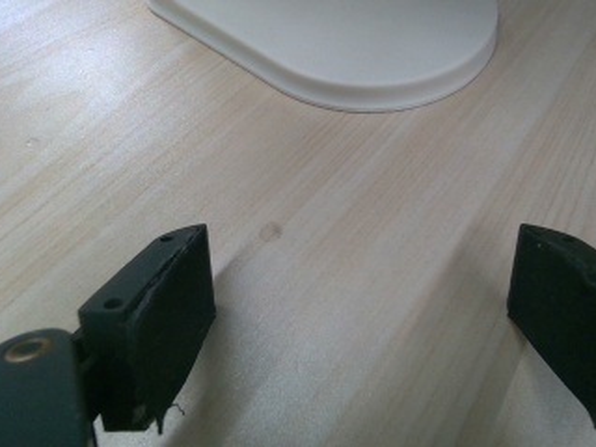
**How far into the scene is the spot at (513, 151), counting from the camera? Roughly is fine. Reply in plain English.**
The spot at (513, 151) has a depth from the camera of 13 centimeters.

**I'd like to know which is nearer the camera: the spot at (13, 373) or the spot at (250, 246). Reply in plain English.**
Between the spot at (250, 246) and the spot at (13, 373), the nearer to the camera turns out to be the spot at (13, 373).

**Give me the depth of the spot at (328, 151). Roughly is fine. Reply in plain English.**
Looking through the camera, the spot at (328, 151) is about 13 centimeters away.

**Give me the range from the camera to the spot at (121, 95). Roughly is fine. Reply in plain English.**
The camera sees the spot at (121, 95) at a depth of 14 centimeters.

**Quick one: depth of the spot at (524, 289)? Roughly is fine. Reply in plain English.**
From the viewpoint of this photo, the spot at (524, 289) is 8 centimeters away.

